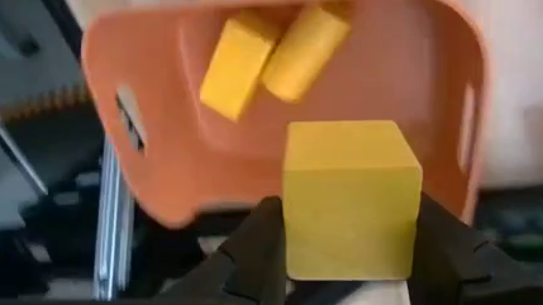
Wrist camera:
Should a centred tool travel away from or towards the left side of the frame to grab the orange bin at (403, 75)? Away from.
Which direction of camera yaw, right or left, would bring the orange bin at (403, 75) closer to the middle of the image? Right.
